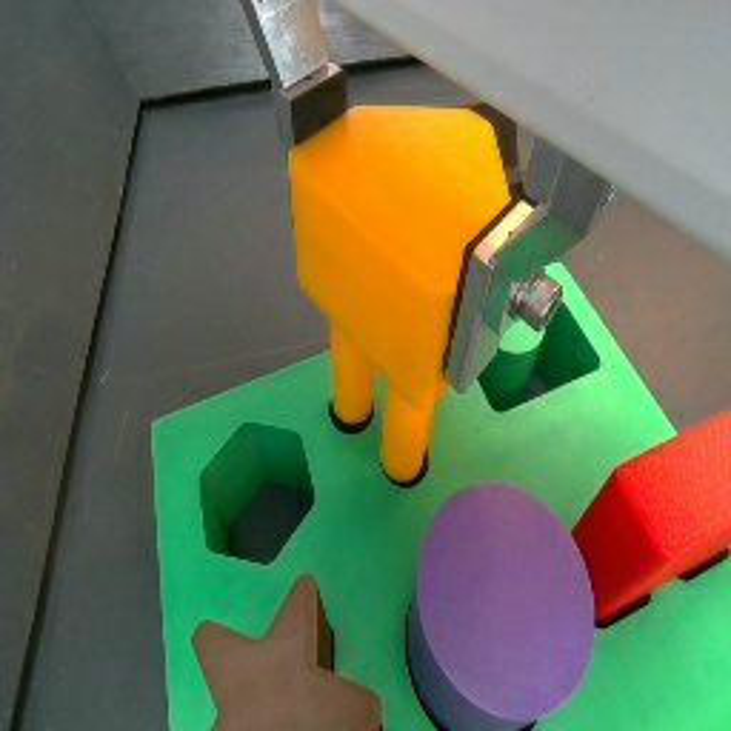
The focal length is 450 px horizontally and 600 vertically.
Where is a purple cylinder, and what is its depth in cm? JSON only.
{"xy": [501, 618], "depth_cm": 12.3}
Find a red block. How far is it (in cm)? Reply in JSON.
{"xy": [663, 515], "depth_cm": 13.3}
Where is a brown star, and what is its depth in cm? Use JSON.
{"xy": [278, 681], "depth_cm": 11.7}
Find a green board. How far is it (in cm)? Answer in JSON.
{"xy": [669, 663], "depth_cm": 16.0}
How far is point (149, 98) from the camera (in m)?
0.429
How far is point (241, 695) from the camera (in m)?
0.116
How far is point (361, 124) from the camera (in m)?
0.147
